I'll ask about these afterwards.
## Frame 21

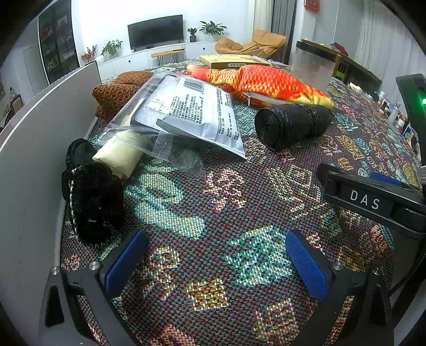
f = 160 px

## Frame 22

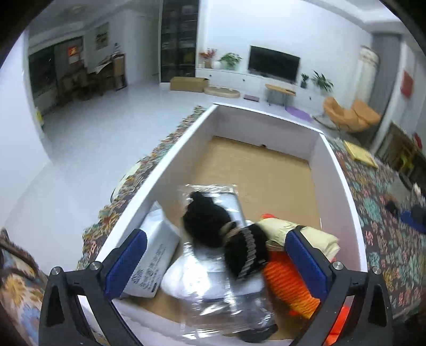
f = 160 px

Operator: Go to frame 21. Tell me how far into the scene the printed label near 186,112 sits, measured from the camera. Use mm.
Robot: 137 millimetres
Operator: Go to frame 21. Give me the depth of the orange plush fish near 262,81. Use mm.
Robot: 183 millimetres
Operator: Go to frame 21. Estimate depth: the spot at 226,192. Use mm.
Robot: 134 millimetres
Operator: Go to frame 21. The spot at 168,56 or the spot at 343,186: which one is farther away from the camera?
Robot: The spot at 168,56
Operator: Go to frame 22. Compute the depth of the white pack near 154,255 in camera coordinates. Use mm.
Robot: 164 millimetres
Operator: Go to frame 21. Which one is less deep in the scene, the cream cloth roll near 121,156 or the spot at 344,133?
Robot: The cream cloth roll near 121,156
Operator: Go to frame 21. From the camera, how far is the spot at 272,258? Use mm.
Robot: 101 millimetres
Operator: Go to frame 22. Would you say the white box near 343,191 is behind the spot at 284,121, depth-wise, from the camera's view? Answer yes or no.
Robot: No
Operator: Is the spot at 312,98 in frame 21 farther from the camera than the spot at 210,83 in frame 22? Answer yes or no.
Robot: No
